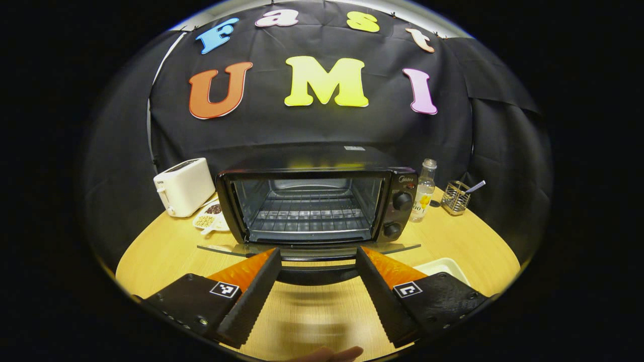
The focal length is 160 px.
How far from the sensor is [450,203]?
0.372 meters

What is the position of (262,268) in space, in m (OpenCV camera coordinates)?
(-0.044, 0.073, 0.102)

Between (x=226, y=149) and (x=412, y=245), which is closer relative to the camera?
(x=412, y=245)

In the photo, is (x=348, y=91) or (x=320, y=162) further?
(x=348, y=91)

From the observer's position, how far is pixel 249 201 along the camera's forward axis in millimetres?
290

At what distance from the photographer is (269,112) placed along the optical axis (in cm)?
51.2

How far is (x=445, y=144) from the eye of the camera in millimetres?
585

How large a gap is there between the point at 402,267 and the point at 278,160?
10.37 inches

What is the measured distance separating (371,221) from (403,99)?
1.983ft

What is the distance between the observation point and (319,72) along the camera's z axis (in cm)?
47.5

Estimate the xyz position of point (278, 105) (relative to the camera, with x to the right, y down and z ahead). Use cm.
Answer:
(-14.7, -32.5, 50.7)

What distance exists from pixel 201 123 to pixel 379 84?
75.1cm

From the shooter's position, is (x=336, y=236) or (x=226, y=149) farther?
(x=226, y=149)

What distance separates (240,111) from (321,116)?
0.309 meters

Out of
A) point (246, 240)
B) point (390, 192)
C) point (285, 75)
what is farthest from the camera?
point (285, 75)

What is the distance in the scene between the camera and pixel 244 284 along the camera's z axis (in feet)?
0.248

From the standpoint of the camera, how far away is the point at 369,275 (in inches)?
3.94

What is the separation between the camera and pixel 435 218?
1.192 feet

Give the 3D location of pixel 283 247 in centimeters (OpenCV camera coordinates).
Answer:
(-7.0, 13.9, 28.2)

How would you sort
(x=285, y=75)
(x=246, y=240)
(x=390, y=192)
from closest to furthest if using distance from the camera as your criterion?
(x=390, y=192) < (x=246, y=240) < (x=285, y=75)

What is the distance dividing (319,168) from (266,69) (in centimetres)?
57.5

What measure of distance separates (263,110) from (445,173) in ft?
2.955

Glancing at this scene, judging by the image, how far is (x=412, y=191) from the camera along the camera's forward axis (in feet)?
0.759
